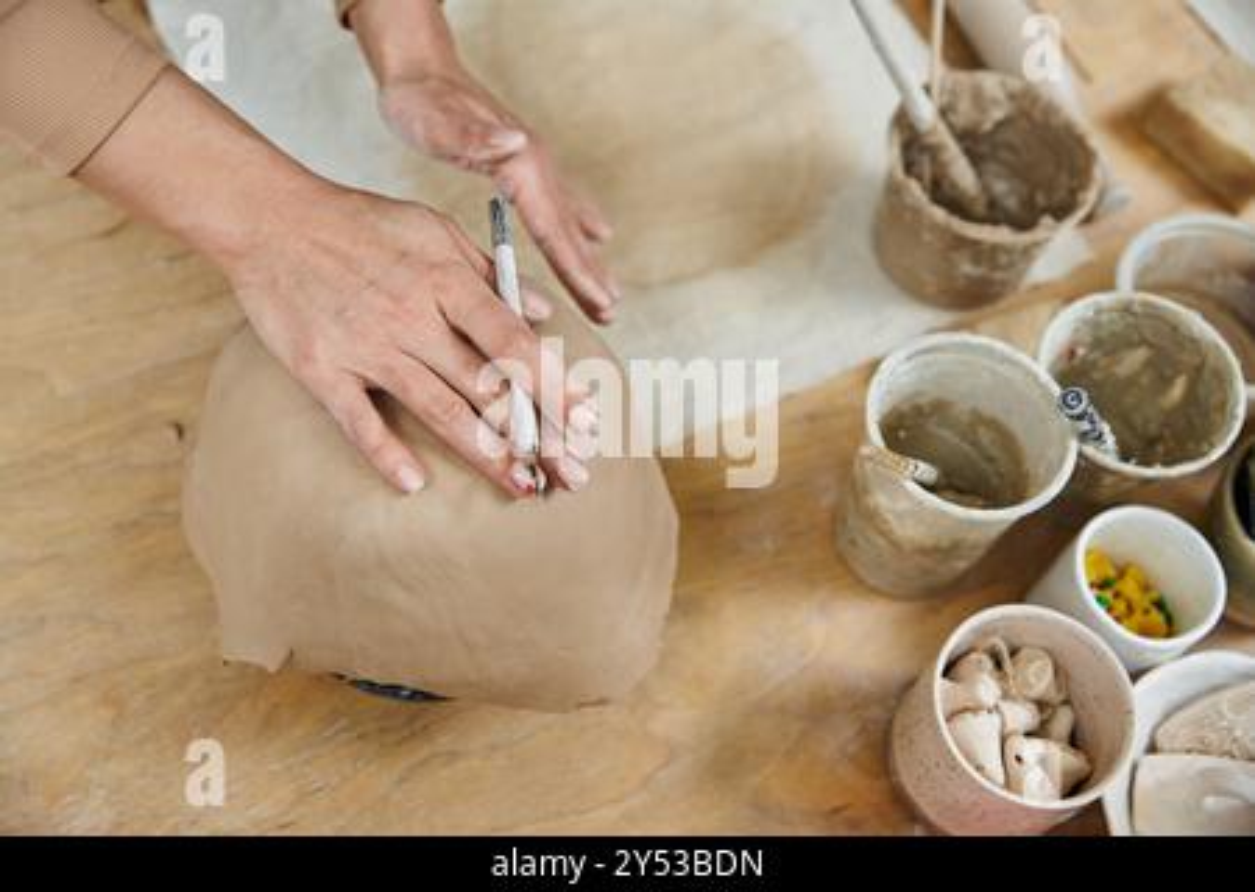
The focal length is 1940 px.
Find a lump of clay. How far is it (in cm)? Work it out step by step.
Location: (419, 550)
Edges: (185, 489), (665, 617)
Size in pixels = √((665 − 185)² + (617 − 489)²) = 497 px
Real size ≈ 20.9 cm
Distance from the camera = focal length × real size ÷ size in pixels = 1940 × 20.9 ÷ 497 = 81.6 cm
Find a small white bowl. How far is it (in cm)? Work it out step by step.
Location: (1164, 570)
Edges: (1050, 570), (1225, 592)
Size in pixels = √((1225 − 1050)² + (592 − 570)²) = 176 px
Real size ≈ 8.2 cm
Distance from the camera = focal length × real size ÷ size in pixels = 1940 × 8.2 ÷ 176 = 90.4 cm
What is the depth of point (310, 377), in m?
0.800
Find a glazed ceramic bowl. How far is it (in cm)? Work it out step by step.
Location: (960, 779)
Edges: (907, 801), (1114, 656)
Size in pixels = √((1114 − 907)² + (801 − 656)²) = 253 px
Real size ≈ 11.1 cm
Distance from the camera = focal length × real size ÷ size in pixels = 1940 × 11.1 ÷ 253 = 85.1 cm
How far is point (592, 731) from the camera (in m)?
0.908
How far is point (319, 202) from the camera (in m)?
0.821
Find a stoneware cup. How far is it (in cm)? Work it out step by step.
Location: (918, 517)
Edges: (874, 586), (1016, 352)
Size in pixels = √((1016 − 874)² + (586 − 352)²) = 274 px
Real size ≈ 12.7 cm
Distance from the camera = focal length × real size ÷ size in pixels = 1940 × 12.7 ÷ 274 = 89.9 cm
